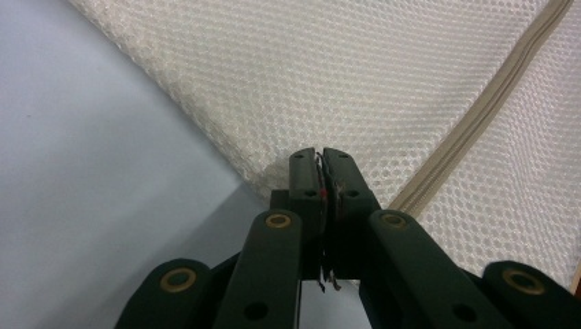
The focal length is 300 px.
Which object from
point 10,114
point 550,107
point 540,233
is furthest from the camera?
point 550,107

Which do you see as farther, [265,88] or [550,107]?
[550,107]

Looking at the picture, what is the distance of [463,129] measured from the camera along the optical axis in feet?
0.435

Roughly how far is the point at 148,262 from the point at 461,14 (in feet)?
0.596

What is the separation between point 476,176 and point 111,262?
144 mm

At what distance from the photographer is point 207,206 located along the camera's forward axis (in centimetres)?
10.3

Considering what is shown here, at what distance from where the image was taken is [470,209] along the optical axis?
0.406 ft

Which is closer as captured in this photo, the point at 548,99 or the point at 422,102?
the point at 422,102

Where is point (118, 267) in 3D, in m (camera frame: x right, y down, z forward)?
(-0.054, 0.032, 0.093)

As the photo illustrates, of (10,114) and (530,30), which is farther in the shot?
(530,30)

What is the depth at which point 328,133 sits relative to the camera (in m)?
0.118

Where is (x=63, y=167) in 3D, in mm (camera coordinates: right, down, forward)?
(-74, 1, 96)

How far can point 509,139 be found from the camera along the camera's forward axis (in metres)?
0.138

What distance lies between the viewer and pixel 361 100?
0.126m

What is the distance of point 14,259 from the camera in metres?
0.087

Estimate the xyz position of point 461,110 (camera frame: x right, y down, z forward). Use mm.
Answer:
(77, -25, 134)

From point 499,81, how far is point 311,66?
0.318ft

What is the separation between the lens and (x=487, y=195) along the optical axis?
0.417 ft

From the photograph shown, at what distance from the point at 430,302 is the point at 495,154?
0.377ft

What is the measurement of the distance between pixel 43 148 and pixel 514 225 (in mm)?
182

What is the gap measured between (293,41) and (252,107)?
3.6cm

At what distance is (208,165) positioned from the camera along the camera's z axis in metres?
0.107

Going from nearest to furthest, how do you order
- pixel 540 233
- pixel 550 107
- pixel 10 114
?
pixel 10 114
pixel 540 233
pixel 550 107
